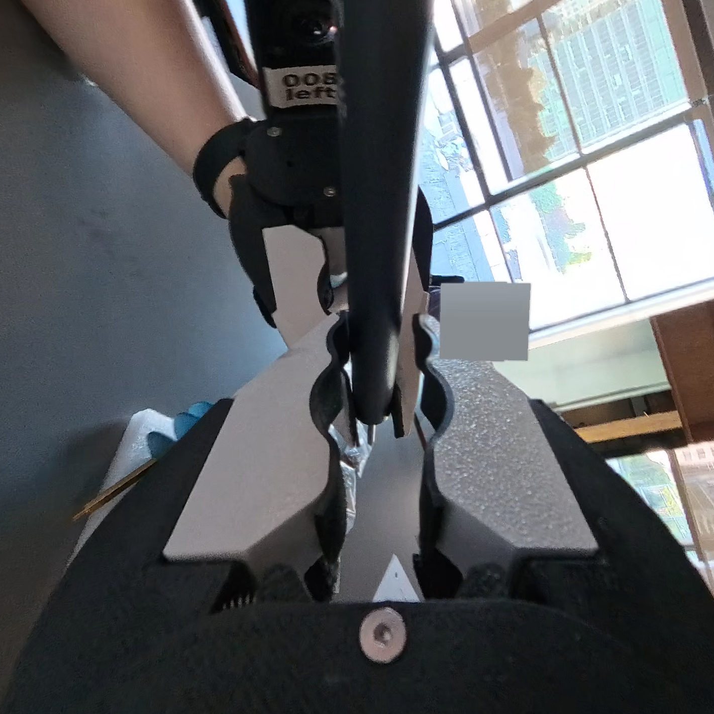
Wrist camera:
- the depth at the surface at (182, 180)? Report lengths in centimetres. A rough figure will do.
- 38 cm
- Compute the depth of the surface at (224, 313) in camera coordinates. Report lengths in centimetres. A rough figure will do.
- 37 cm
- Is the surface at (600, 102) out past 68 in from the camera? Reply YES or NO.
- YES
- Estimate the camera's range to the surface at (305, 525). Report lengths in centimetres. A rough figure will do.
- 7 cm
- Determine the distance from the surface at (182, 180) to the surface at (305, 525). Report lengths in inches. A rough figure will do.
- 15 in
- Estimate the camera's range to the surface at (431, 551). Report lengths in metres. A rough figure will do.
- 0.43 m
